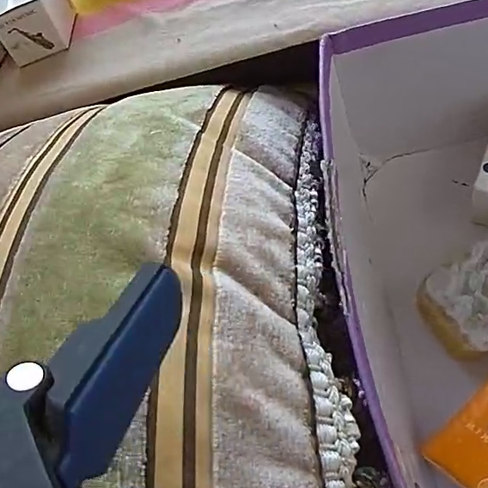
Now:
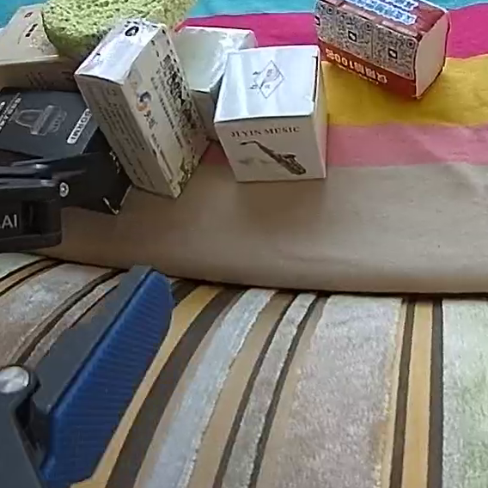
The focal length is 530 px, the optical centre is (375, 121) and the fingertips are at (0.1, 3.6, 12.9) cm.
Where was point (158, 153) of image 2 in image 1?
out of view
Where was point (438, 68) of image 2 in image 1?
out of view
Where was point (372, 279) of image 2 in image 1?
[84, 95]
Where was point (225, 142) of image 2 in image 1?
out of view
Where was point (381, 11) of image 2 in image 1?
out of view
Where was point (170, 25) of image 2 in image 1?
out of view
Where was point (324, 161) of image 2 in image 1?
[67, 37]
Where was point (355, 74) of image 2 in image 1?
out of view
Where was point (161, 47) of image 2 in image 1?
out of view
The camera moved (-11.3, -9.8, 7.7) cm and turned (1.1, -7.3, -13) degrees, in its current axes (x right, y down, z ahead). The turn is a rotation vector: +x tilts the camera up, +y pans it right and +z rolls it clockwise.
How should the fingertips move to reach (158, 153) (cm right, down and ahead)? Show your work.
In image 1: out of view, so can't triangulate
Depth ≈ 19.5 cm
Right of the camera ≈ -8.5 cm
Down from the camera ≈ 1.3 cm
From the fingertips = (right, down, depth) − fingertips = (-8.5, 1.3, 19.5) − (0.1, 3.6, 12.9) = (-8.6, -2.3, 6.6) cm
Between the fingers? no
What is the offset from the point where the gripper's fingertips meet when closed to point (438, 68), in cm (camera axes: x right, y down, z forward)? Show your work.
In image 1: out of view, so can't triangulate
Depth ≈ 25.1 cm
Right of the camera = (x − centre x) × depth / focal length = (438 − 375) × 25.1 / 530 = 3.0 cm
Down from the camera = (y − centre y) × depth / focal length = (68 − 121) × 25.1 / 530 = -2.5 cm
From the fingertips = (right, down, depth) − fingertips = (3.0, -2.5, 25.1) − (0.1, 3.6, 12.9) = (2.9, -6.1, 12.2) cm
Between the fingers? no
